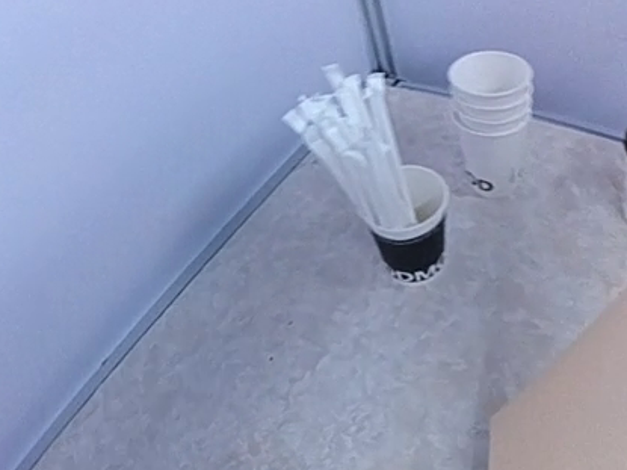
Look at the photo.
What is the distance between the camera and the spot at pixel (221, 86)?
25.7 inches

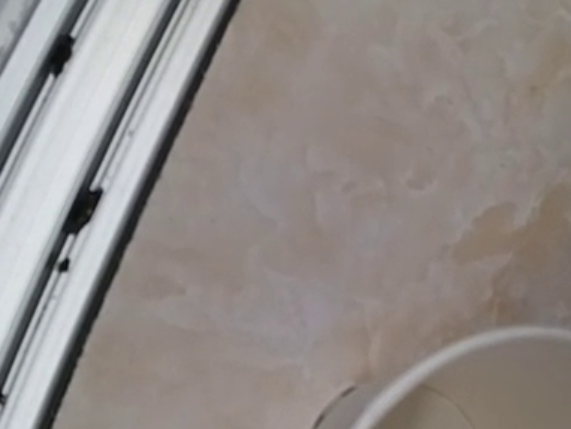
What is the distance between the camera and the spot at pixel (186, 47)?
10.1 inches

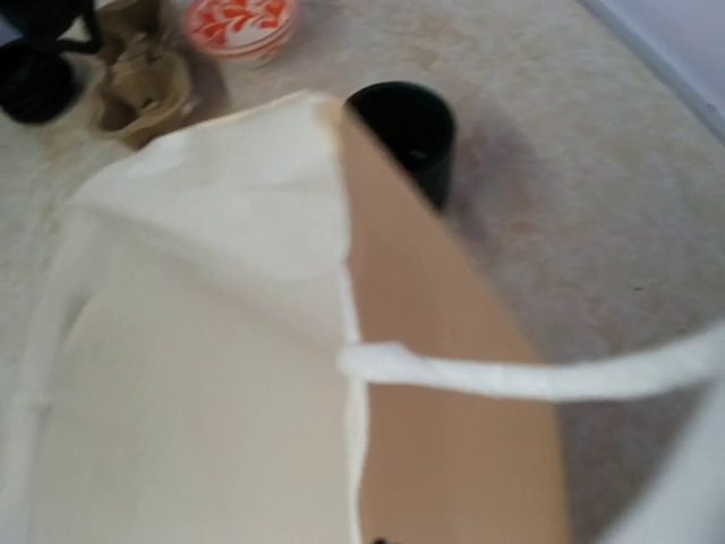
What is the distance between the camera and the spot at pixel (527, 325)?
16.5 inches

